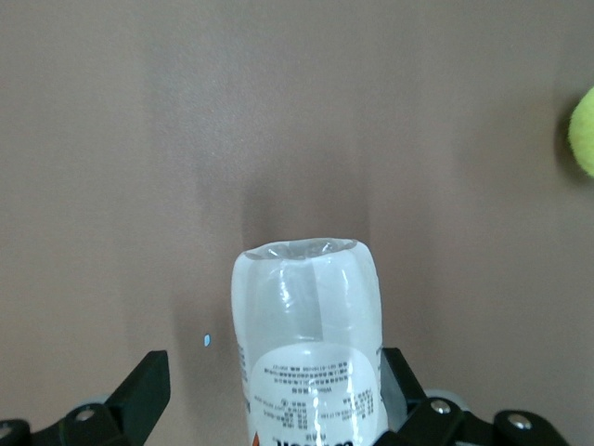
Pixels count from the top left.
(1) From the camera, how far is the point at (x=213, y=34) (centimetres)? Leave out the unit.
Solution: 20.1
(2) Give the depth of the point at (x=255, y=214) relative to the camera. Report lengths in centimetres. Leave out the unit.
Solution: 21.2
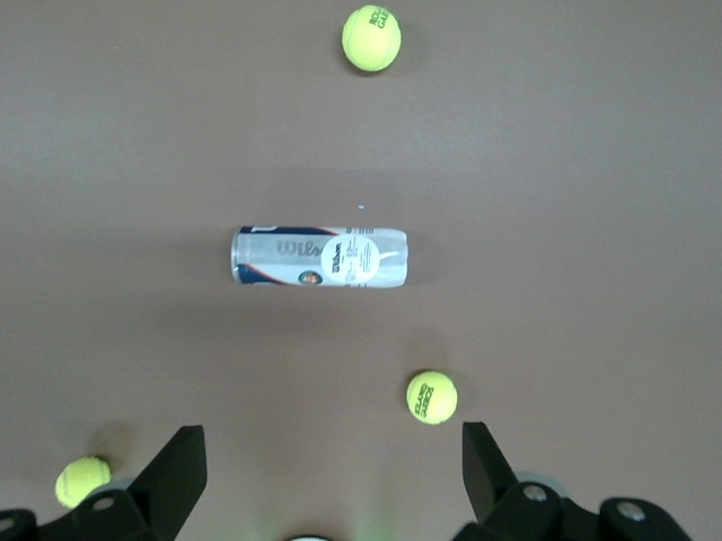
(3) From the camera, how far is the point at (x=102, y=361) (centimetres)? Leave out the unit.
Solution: 62.7
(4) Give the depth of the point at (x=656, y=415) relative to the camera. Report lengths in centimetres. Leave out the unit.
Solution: 63.5
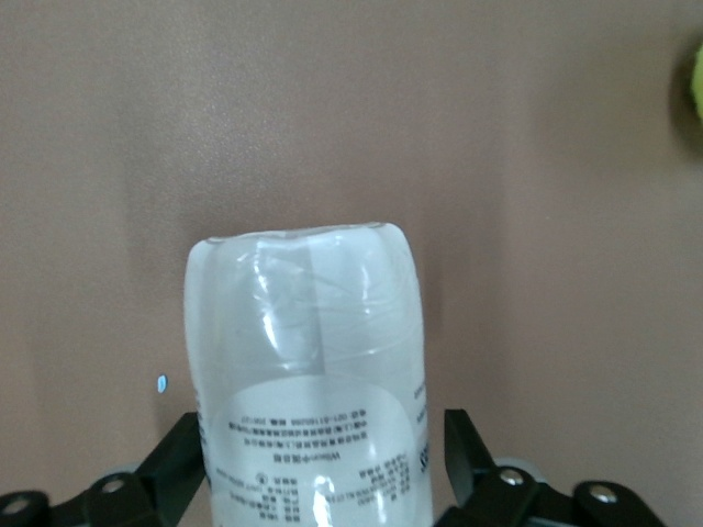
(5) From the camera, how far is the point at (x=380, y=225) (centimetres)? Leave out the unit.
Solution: 12.5
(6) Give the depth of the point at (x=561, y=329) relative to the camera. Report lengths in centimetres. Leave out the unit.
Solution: 19.0
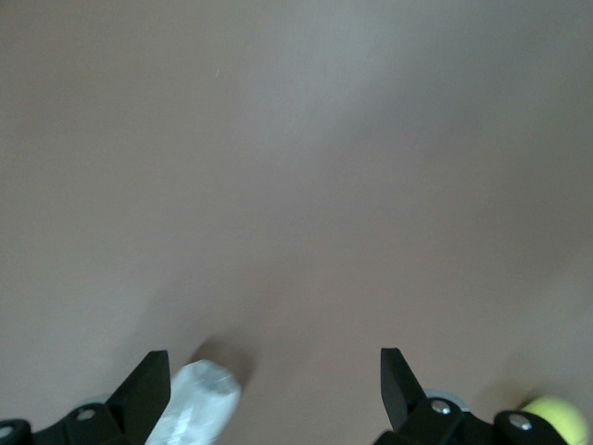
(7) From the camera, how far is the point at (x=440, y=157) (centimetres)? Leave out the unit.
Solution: 43.9
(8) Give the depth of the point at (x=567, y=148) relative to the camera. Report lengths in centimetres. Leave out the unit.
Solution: 45.4
